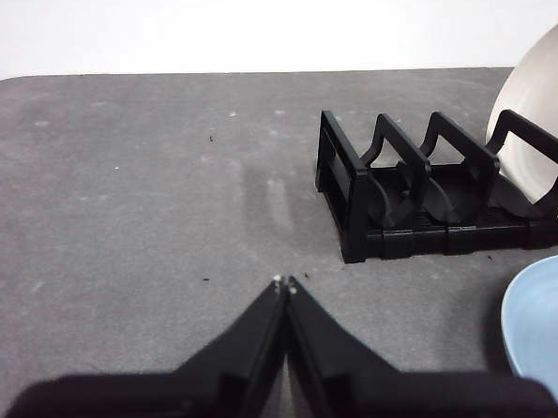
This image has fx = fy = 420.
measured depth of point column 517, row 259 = 32.9 cm
